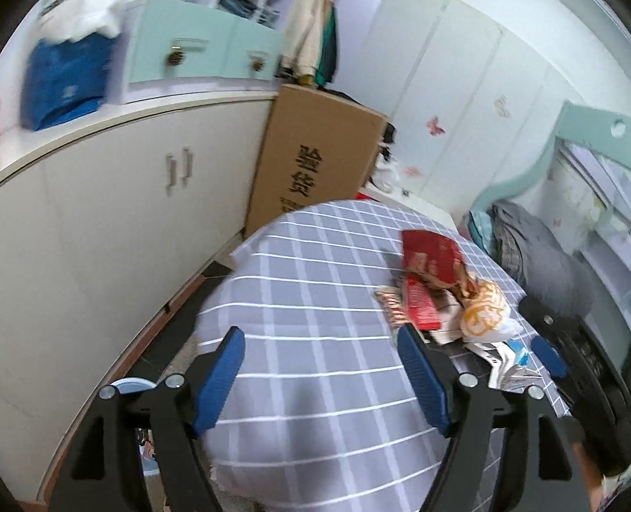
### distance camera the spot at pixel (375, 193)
1398 millimetres

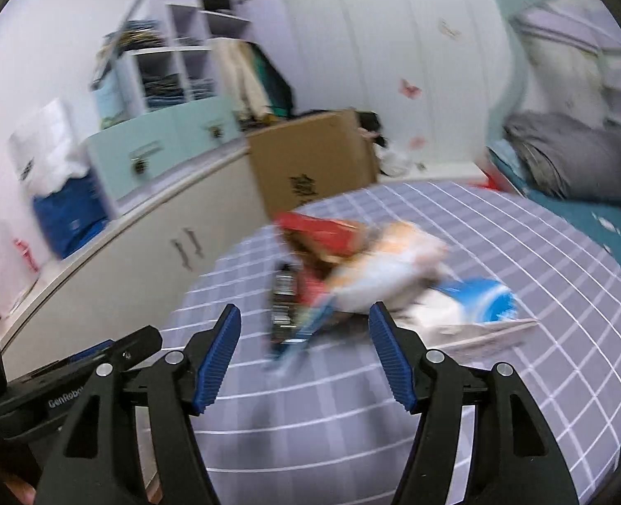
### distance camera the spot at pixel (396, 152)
1329 millimetres

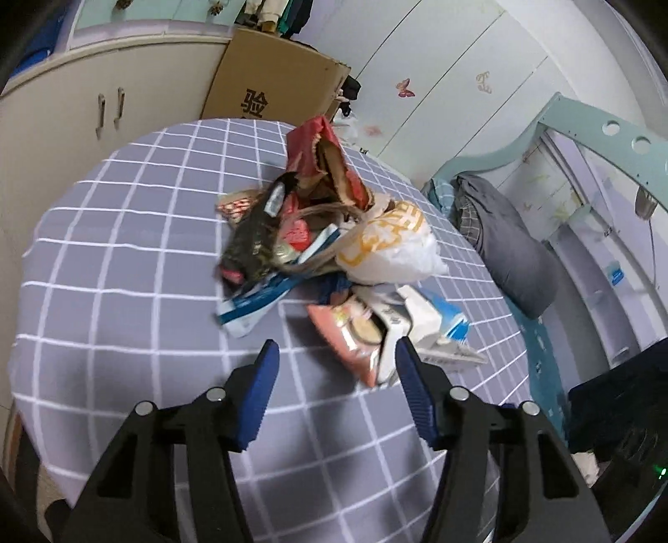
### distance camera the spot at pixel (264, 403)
88 millimetres

